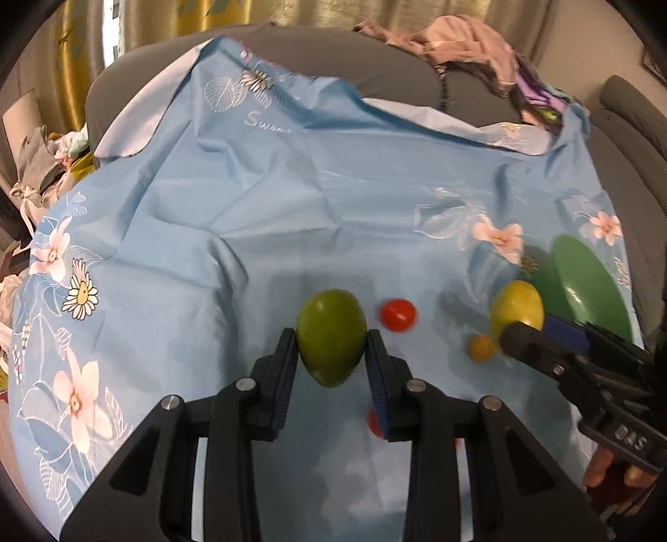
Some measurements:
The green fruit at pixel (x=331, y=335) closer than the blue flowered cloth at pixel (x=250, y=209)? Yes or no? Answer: yes
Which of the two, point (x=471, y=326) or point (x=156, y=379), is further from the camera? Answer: point (x=471, y=326)
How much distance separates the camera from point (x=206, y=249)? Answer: ~188 millimeters
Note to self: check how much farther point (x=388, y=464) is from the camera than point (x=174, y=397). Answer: ~79 millimeters
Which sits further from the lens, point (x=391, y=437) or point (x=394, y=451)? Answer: point (x=394, y=451)
